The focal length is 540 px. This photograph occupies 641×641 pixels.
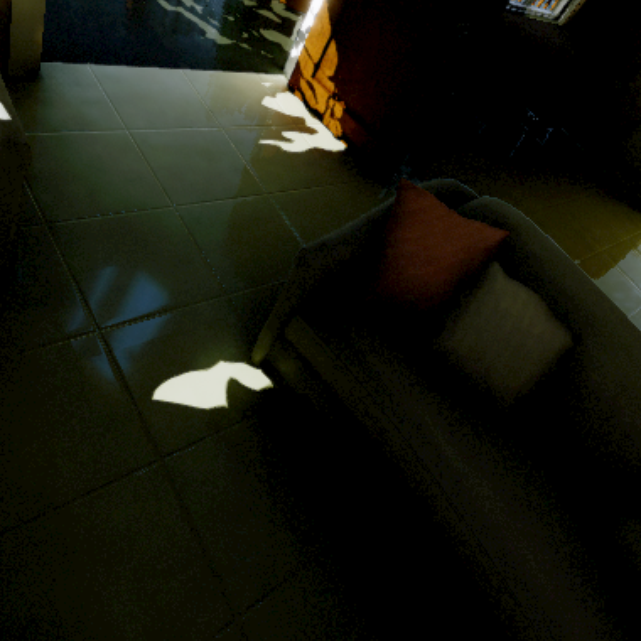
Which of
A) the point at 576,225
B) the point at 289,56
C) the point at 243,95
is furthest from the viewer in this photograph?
the point at 576,225

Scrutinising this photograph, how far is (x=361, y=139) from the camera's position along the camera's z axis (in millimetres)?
3154

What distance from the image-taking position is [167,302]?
83.6 inches

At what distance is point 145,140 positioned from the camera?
257 centimetres

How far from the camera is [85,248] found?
211 centimetres

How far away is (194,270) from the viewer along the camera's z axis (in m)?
2.26

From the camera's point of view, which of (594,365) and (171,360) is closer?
(594,365)

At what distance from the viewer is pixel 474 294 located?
1713mm

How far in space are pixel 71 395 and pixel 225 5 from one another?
3070mm

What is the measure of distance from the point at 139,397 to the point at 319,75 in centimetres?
226

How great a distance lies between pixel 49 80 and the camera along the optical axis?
254 cm

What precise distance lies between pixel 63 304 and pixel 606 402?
1831mm

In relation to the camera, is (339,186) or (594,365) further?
(339,186)

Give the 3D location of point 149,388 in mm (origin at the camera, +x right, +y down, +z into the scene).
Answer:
(-562, 210, 1913)

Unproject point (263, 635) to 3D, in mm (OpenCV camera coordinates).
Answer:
(-147, 859, 1653)

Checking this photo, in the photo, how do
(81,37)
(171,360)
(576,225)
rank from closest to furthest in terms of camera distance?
1. (171,360)
2. (81,37)
3. (576,225)

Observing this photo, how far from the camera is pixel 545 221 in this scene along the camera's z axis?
149 inches

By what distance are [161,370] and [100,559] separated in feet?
1.94

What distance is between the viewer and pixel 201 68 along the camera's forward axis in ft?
10.2

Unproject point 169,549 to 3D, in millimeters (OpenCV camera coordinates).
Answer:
(-418, 630, 1679)

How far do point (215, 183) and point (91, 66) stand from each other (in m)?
0.90

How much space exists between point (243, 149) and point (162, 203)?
65 cm

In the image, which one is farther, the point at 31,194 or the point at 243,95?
the point at 243,95
